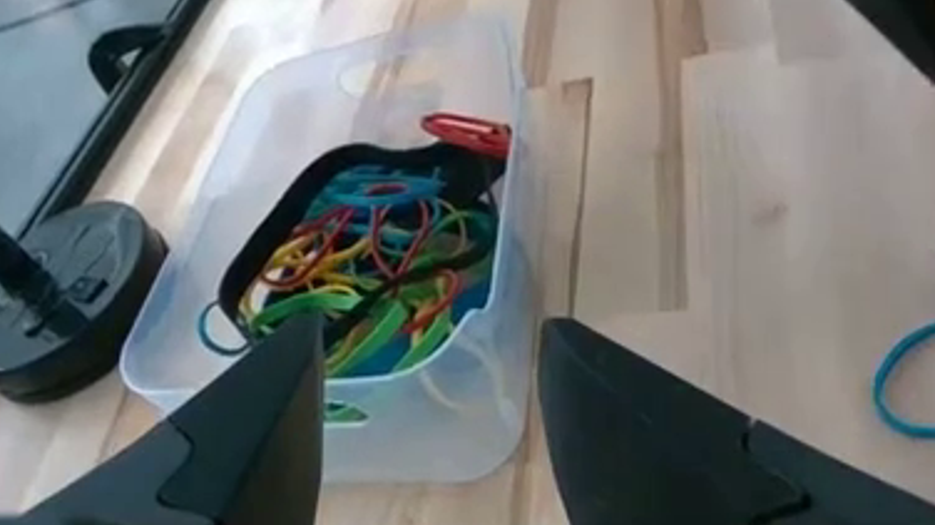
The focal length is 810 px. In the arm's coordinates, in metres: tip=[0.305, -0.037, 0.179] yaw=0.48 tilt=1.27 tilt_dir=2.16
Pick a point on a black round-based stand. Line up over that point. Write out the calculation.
Black round-based stand: pixel (95, 245)
Where the gripper would land: below the image
Offset right in the image: about -0.231 m
Offset up in the image: about 0.280 m
Image right, in the arm's axes = (cos(yaw), sin(yaw)) = (cos(0.48), sin(0.48)) = (0.887, 0.462)
Image up, in the arm's axes = (-sin(yaw), cos(yaw)) = (-0.462, 0.887)
Move = offset right * image right + offset up * image up = -0.231 * (0.887, 0.462) + 0.280 * (-0.462, 0.887) = (-0.334, 0.142) m
Goal = tip + move = (0.305, -0.037) + (-0.334, 0.142) = (-0.029, 0.105) m
Distance to move = sqrt((-0.334)^2 + 0.142^2) = 0.363 m
Lined up to begin with (within 0.02 m)? 0.363 >= 0.02, so no
